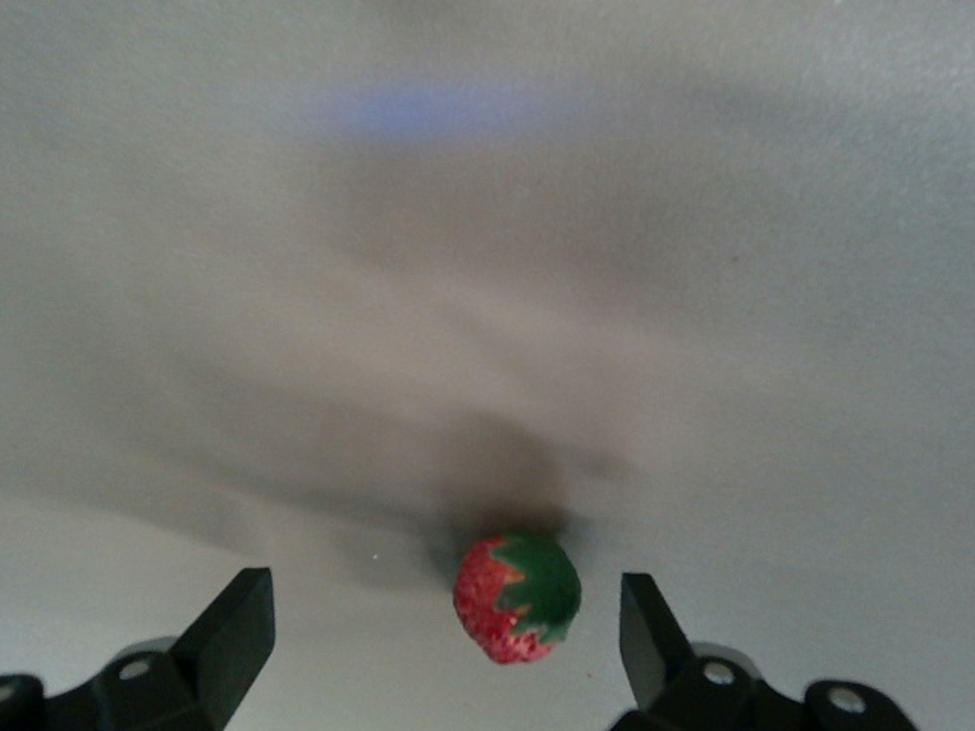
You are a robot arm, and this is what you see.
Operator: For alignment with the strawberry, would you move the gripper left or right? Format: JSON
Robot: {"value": "right"}
